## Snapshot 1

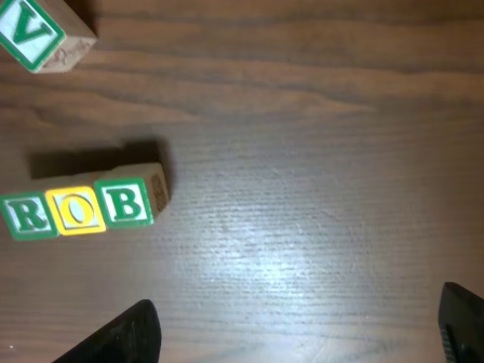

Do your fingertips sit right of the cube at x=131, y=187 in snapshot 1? yes
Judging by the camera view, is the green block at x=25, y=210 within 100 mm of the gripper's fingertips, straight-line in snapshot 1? no
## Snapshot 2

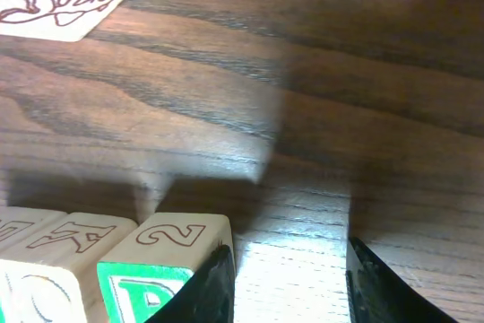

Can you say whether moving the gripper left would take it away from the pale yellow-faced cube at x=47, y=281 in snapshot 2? no
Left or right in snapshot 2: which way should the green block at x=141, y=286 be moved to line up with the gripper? right
